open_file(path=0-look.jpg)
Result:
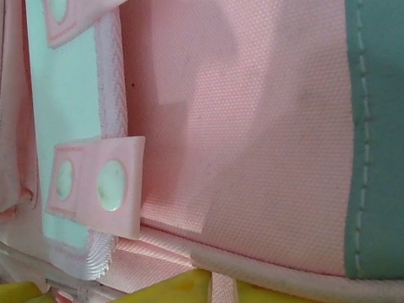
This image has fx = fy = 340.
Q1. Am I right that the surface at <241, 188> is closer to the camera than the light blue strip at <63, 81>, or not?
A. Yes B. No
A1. A

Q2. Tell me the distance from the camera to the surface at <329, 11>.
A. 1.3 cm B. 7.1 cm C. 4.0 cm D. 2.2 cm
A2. B

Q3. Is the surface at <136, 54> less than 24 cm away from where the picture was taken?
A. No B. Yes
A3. B

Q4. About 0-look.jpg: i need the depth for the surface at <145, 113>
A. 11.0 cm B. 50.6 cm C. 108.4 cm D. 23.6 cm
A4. A

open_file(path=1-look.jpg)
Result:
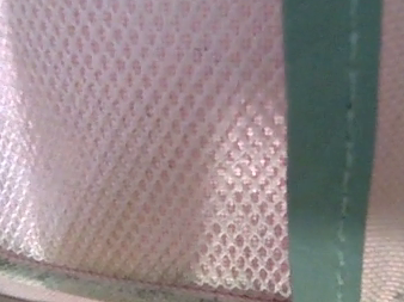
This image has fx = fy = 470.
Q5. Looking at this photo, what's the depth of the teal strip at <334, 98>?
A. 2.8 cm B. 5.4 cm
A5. B

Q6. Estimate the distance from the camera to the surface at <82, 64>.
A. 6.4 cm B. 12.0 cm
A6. A

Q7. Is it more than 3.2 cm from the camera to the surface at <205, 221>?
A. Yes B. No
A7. A

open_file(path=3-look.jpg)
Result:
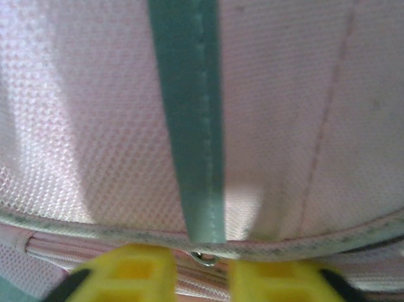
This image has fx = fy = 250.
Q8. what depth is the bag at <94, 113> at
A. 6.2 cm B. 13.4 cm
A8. A

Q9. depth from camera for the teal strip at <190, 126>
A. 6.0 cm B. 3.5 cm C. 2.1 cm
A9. A

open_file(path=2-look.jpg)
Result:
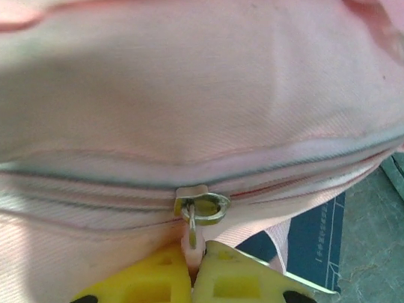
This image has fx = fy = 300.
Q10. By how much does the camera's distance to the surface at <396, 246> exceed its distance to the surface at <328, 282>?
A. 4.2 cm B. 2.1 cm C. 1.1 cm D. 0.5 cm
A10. A

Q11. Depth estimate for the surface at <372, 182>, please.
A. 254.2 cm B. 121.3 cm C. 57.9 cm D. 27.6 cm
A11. D

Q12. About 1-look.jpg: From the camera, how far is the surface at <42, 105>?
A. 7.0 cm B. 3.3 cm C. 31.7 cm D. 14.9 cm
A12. A

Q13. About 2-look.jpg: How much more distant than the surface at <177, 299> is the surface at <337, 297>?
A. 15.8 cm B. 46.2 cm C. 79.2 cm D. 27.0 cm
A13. A

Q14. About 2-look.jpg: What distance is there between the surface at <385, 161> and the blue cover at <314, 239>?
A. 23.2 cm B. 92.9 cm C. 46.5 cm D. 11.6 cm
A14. D

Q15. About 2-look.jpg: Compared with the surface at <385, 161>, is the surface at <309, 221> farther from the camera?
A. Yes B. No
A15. B

